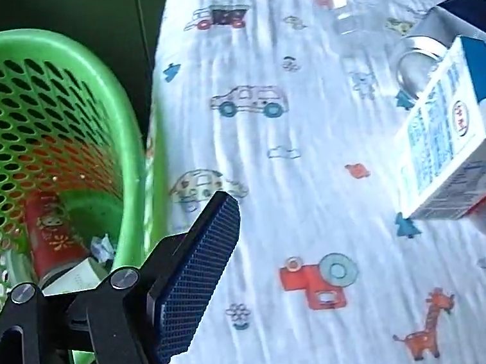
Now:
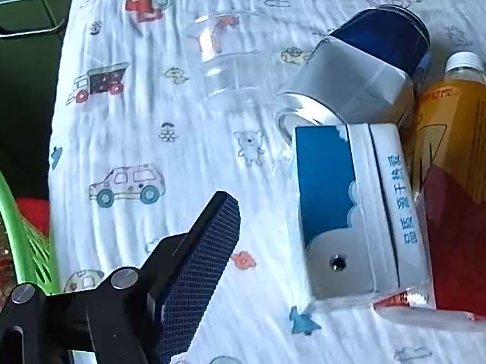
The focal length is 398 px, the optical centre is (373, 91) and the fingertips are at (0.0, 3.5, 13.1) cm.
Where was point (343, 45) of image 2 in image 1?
[447, 13]
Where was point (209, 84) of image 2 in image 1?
[326, 32]
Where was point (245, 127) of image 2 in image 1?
[358, 69]
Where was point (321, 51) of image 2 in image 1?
[433, 14]
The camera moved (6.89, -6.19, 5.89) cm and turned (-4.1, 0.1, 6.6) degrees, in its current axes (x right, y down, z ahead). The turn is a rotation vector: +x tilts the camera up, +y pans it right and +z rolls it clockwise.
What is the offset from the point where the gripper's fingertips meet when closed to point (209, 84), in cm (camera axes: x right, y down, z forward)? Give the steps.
In image 1: (326, 32)
Lens distortion: too large to triangulate
Estimated depth ≈ 26.5 cm
Right of the camera ≈ -11.6 cm
Down from the camera ≈ -0.5 cm
Offset = (right, down, depth) - fingertips = (-11.6, -0.5, 26.5) - (0.0, 3.5, 13.1) = (-11.6, -4.0, 13.4) cm
Between the fingers? no
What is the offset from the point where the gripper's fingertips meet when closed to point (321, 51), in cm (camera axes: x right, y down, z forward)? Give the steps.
In image 1: (433, 14)
Lens distortion: small
With the camera's turn undone = (433, 14) rotated by (4.1, -0.1, -6.6) degrees = (422, -22)
Shift in x = 422 - 321 = 101 px
Pixels from centre = 422 - 373 = 49 px
Depth = (focal length * move right - pixels from centre * move ahead) / shift = (398 * 6.89 - 49 * 5.89) / 101 = (2742.22 - 288.61) / 101 = 2453.61 / 101 = 24.3 cm
Right of the camera = (x - centre x) * depth / focal length = (321 - 373) * 24.3 / 398 = -3.2 cm
Down from the camera = (y - centre y) * depth / focal length = (51 - 91) * 24.3 / 398 = -2.4 cm
Offset = (right, down, depth) - fingertips = (-3.2, -2.4, 24.3) - (0.0, 3.5, 13.1) = (-3.2, -5.9, 11.2) cm
Between the fingers? no
